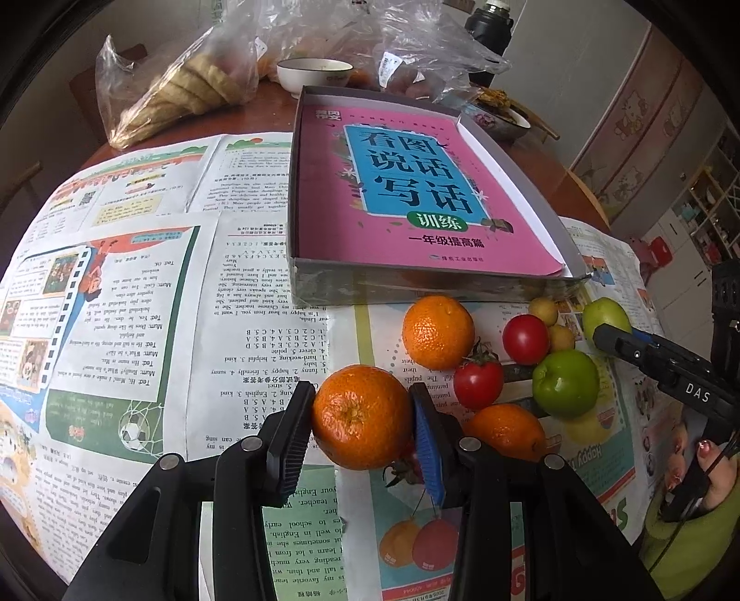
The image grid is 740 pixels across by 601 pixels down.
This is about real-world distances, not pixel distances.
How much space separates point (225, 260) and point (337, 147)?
0.160m

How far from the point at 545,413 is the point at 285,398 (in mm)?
163

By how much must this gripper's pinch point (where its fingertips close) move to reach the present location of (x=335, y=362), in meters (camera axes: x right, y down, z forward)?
(-0.015, -0.010, 0.016)

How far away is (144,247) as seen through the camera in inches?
6.20

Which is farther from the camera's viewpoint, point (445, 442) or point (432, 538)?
point (432, 538)

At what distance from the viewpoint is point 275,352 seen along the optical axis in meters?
0.144

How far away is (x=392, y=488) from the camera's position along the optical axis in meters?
0.119

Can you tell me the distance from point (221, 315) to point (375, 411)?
102 millimetres

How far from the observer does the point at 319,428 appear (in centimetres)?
10.2

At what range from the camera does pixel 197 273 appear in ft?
0.513

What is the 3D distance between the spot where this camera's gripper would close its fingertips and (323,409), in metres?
0.030

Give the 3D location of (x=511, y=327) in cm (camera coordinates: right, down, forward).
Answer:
(9.1, 0.7, 16.0)

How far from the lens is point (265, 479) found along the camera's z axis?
0.068 meters

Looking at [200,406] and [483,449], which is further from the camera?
[200,406]

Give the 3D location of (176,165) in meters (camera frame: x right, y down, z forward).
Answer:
(-0.187, -0.149, 0.210)

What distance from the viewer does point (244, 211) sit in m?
0.191

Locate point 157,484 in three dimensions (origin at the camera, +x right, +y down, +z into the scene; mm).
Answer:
(-56, 46, 52)

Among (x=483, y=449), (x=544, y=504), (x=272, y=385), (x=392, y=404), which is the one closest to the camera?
(x=544, y=504)

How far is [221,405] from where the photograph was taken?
12.3 cm

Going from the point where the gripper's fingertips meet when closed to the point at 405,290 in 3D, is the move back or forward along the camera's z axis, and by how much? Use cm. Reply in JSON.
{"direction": "forward", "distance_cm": 2.5}

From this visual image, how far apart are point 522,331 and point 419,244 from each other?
0.089 m

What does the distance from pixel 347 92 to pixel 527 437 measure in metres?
0.395

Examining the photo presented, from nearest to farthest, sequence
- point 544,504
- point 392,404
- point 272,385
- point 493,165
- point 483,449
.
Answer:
point 544,504 → point 483,449 → point 392,404 → point 272,385 → point 493,165

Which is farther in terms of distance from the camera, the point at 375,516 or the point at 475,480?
the point at 375,516

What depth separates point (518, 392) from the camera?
0.518 feet

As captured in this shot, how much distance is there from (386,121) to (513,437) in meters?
0.357

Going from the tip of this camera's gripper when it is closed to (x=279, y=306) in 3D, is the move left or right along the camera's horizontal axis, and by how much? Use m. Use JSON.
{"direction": "left", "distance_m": 0.048}
